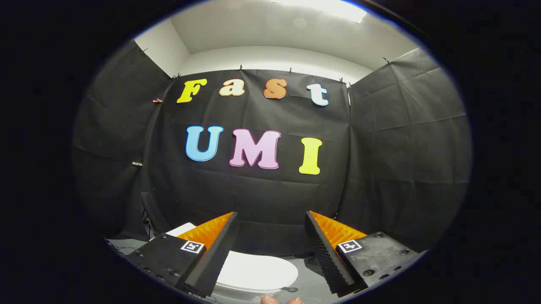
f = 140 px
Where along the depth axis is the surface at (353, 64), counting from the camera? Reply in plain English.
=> Around 1205 millimeters.
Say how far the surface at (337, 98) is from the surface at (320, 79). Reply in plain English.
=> About 278 millimeters apart.
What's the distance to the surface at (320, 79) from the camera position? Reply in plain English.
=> I'd say 1096 millimeters.
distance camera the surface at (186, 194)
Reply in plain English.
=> Looks like 941 millimeters.
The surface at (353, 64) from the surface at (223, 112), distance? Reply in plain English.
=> About 1827 millimeters.
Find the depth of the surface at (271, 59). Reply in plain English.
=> Roughly 1123 millimeters from the viewpoint.
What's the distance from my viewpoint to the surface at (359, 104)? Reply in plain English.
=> About 964 millimeters from the camera.
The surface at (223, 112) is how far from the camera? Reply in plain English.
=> 1022 millimeters from the camera.
